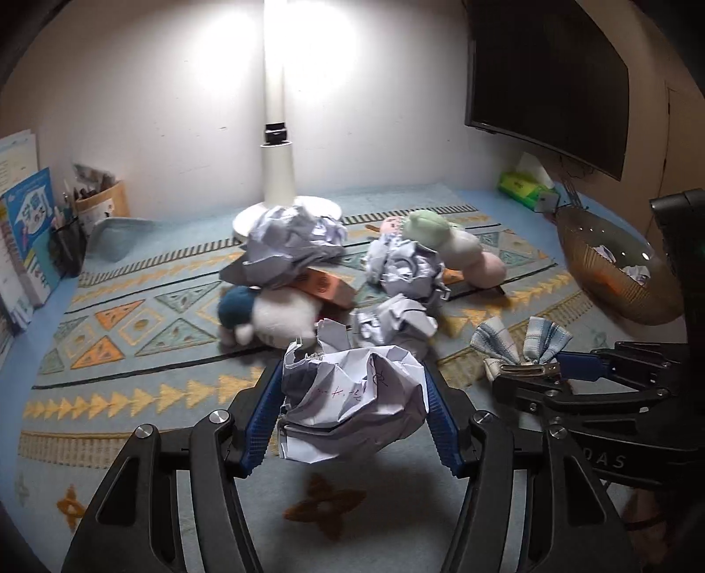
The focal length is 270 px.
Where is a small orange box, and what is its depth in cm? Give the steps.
Position in the image: (321, 285)
Edge pixels: (319, 298), (330, 273)
Apparent size = √((330 − 319)² + (298 − 273)²) = 27 px
True size ≈ 2.1 cm
Distance = focal length × true size / apparent size = 270 × 2.1 / 27 = 21.0 cm
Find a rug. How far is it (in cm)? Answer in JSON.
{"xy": [135, 353], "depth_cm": 18.7}
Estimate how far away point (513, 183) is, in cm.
53.5
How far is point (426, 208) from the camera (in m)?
0.440
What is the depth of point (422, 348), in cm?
18.0
